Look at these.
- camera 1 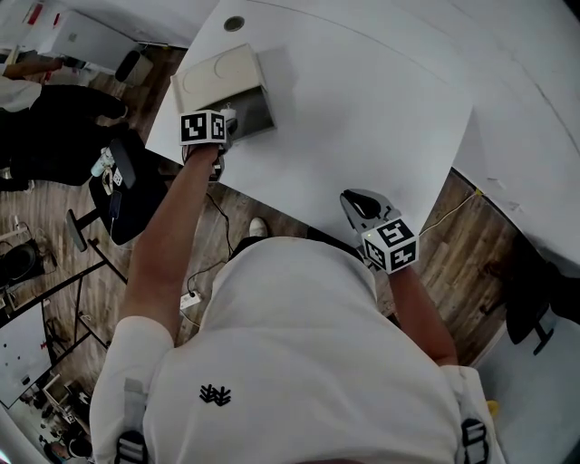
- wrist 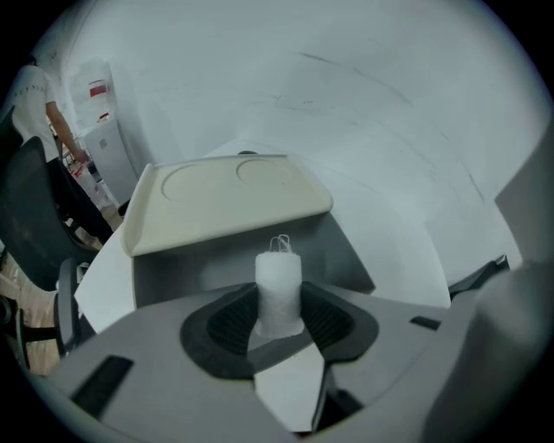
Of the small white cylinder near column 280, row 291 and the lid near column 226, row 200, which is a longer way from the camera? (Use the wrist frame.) The lid.
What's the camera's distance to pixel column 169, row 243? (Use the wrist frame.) 9.6 centimetres.
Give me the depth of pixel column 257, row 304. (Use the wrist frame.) 10.3 centimetres.
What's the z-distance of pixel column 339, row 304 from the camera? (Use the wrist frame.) 6.8 centimetres.
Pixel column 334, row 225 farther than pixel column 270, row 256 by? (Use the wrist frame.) 10.4 centimetres.
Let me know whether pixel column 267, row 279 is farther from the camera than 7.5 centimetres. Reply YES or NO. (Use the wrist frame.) YES.
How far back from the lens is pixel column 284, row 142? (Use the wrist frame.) 39.4 centimetres.
